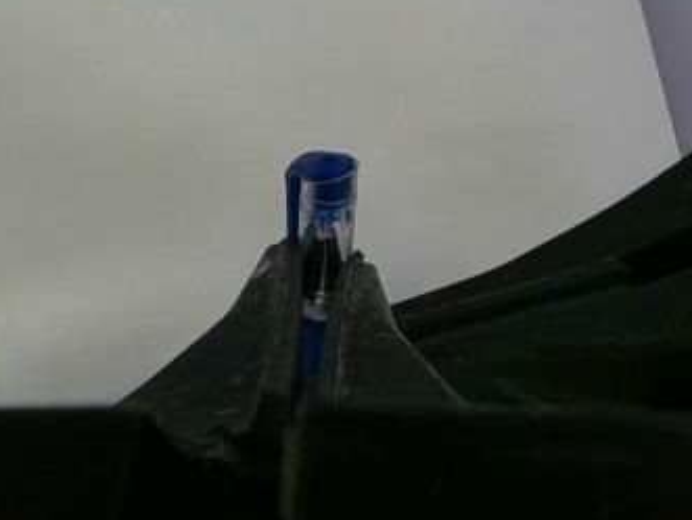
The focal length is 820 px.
Measured from the camera, point [297, 216] is 13.7cm away.
The distance between the lens and point [86, 322] is 32.0cm.
By my estimate, point [479, 99] is 50.0cm from the camera.
The camera sees point [417, 46] at a depth of 46.9cm.
Along the optical axis, point [559, 339] lies beyond point [254, 297] by 4.4cm.
In this image, the depth of point [532, 228] is roughly 51.6cm.
